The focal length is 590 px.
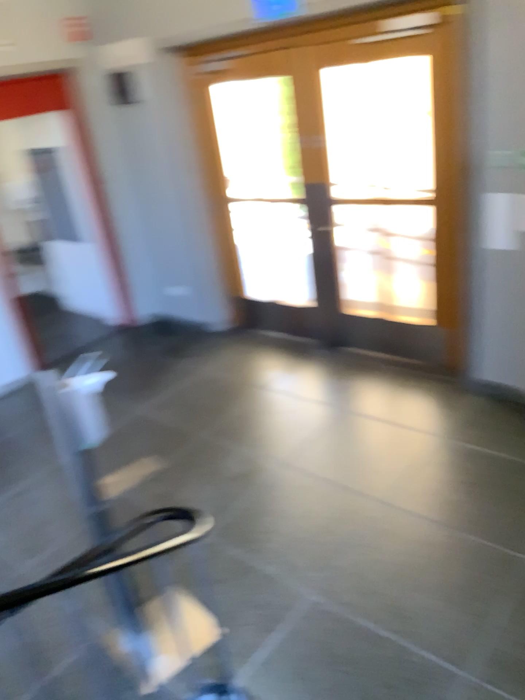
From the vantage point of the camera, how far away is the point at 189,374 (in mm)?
4801

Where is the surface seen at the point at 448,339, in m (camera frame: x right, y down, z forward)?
(1.28, -0.02, 4.02)

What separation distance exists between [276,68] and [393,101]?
939 mm

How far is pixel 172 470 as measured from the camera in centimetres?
364

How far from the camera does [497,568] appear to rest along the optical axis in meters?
2.61

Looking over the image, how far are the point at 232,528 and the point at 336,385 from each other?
1508mm

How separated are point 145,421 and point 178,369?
0.82 m

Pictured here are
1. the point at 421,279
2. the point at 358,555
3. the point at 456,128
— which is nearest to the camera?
the point at 358,555

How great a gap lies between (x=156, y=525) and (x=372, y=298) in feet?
7.49

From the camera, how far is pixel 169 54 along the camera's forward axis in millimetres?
4703

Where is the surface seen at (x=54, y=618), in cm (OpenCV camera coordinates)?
(-92, 123, 261)

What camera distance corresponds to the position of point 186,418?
13.6 feet

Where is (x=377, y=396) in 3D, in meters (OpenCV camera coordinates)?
(0.80, 0.37, 4.05)

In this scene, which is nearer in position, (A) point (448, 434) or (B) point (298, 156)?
(A) point (448, 434)

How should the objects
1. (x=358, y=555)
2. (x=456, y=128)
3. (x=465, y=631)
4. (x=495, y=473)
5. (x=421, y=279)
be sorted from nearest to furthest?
1. (x=465, y=631)
2. (x=358, y=555)
3. (x=495, y=473)
4. (x=456, y=128)
5. (x=421, y=279)

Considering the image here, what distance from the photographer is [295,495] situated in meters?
3.26

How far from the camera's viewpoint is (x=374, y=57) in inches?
142

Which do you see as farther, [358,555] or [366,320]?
[366,320]

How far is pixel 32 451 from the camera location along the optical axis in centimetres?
411

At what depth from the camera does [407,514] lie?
299 centimetres

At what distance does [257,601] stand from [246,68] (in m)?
3.54

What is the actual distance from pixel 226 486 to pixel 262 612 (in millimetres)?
923

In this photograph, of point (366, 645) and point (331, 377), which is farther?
point (331, 377)
